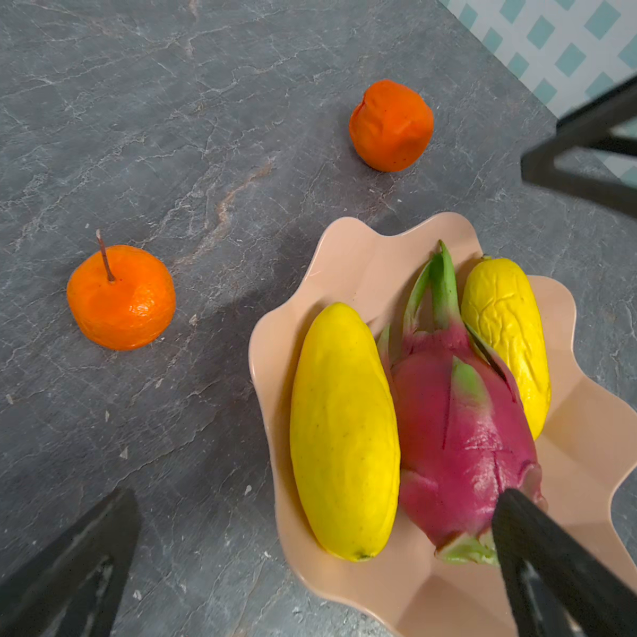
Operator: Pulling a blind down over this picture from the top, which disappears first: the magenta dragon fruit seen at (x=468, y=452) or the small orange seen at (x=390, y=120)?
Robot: the small orange
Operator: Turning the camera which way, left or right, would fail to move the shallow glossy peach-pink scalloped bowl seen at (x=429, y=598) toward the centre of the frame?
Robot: left
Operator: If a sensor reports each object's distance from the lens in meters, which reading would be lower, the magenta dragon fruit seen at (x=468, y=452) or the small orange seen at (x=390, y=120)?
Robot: the magenta dragon fruit
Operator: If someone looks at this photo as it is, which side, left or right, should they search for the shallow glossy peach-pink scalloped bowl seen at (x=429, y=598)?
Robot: right
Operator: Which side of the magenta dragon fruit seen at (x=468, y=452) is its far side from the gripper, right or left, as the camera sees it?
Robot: right
